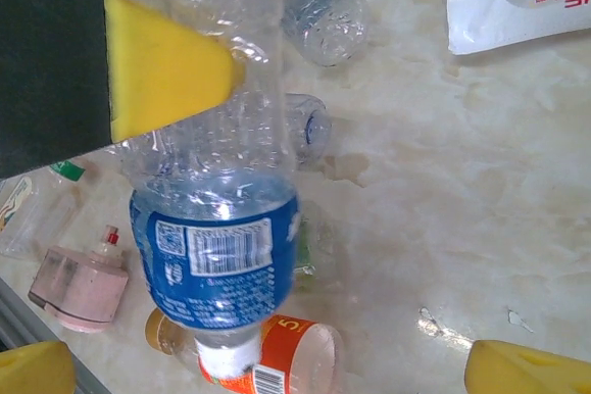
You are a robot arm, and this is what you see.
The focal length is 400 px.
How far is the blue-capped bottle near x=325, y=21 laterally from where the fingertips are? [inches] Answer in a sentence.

The left/right gap between the gripper fingers and the blue-capped bottle near x=325, y=21 measures 1.9 inches right.

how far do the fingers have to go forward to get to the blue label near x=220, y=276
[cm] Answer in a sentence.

Counting only the direction the gripper points, the blue label near x=220, y=276 is ahead of the jaw tips by 5.1 centimeters.

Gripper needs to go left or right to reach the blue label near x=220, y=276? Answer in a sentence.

To line up with the blue label near x=220, y=276, the gripper must shift left.

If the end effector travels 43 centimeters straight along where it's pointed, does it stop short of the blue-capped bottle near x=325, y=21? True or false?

false

